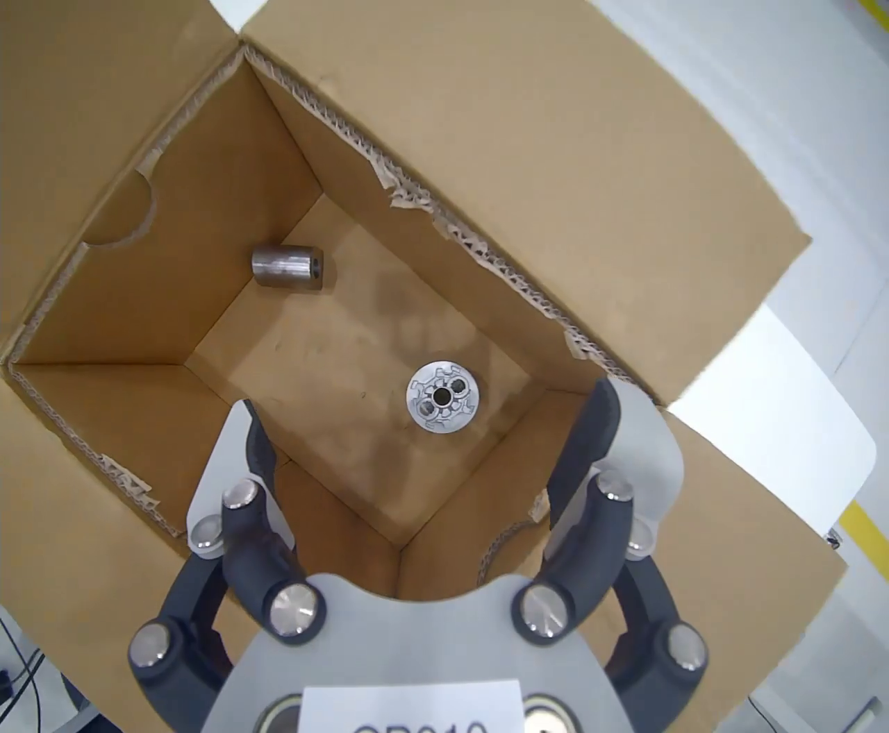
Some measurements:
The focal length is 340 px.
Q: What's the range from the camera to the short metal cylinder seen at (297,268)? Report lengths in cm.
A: 29.0
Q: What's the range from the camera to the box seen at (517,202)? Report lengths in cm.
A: 16.4
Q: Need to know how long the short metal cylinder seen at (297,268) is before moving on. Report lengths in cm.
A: 6.0
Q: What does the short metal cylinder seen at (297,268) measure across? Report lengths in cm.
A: 3.7
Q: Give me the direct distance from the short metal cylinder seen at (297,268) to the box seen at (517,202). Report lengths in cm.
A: 20.5
